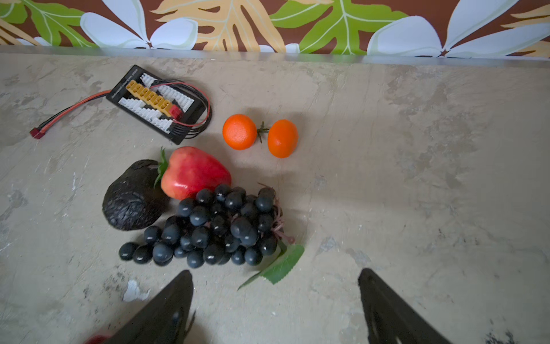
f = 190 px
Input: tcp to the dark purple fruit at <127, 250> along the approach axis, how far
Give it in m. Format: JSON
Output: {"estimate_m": 0.084}
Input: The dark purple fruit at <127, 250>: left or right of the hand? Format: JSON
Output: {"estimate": "left"}
